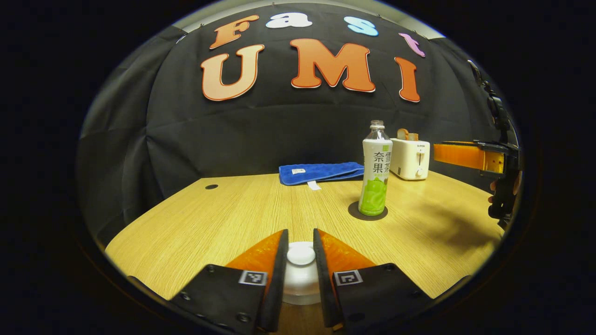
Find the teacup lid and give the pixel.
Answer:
[301, 255]

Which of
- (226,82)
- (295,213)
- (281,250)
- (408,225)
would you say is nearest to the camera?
(281,250)

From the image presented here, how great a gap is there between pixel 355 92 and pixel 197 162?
31.03 inches

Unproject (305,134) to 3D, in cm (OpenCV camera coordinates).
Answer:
(2.7, -16.4, 58.5)

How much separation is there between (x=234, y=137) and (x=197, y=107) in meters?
0.254

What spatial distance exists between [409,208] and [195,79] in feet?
3.114

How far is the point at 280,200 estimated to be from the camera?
409 millimetres

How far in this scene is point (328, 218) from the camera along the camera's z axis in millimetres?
299

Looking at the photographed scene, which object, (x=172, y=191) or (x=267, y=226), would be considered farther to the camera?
(x=172, y=191)

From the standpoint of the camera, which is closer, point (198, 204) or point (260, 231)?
point (260, 231)

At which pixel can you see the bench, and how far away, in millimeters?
(195,223), 267 millimeters

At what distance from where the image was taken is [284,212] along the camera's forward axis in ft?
1.112

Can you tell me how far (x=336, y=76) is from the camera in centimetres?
48.2

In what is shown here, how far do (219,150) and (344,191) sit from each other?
1.785 ft

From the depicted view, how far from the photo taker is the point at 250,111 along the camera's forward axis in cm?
54.3

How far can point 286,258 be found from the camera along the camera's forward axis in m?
0.095

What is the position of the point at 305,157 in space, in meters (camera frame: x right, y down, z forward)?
(0.028, -0.062, 0.622)

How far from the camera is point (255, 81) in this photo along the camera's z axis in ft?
1.621

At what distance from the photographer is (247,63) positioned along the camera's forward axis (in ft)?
1.482
